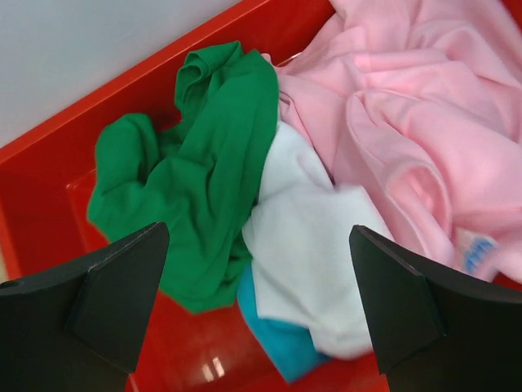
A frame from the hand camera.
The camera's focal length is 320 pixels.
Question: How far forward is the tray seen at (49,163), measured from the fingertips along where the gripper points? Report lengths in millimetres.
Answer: 131 millimetres

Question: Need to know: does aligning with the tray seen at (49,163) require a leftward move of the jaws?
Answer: yes

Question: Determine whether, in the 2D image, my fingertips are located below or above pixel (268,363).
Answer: above

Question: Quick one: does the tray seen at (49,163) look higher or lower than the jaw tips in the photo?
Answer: higher

